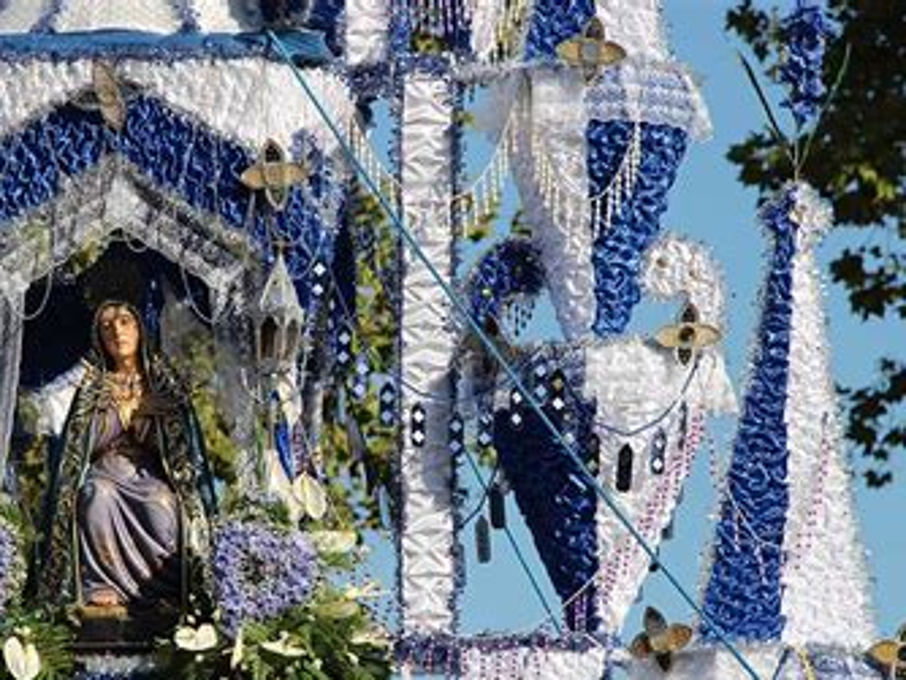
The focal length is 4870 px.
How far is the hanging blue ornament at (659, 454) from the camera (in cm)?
2540.6
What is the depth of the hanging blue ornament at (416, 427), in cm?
2576.6
